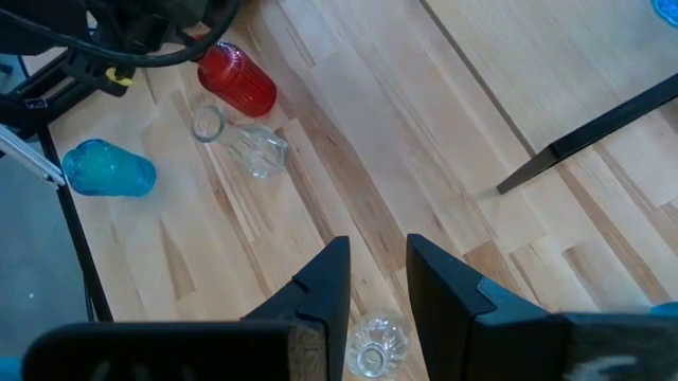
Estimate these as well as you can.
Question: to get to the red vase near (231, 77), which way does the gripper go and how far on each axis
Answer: 5.2 inches to the left, 1.6 inches up, 11.4 inches forward

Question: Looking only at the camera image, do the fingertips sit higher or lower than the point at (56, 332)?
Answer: higher

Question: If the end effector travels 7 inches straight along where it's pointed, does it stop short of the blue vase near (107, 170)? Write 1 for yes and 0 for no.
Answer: 1

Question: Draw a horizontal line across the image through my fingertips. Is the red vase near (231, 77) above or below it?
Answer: above

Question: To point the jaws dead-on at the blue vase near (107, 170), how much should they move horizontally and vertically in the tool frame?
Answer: 11.8 inches to the left, 2.6 inches down

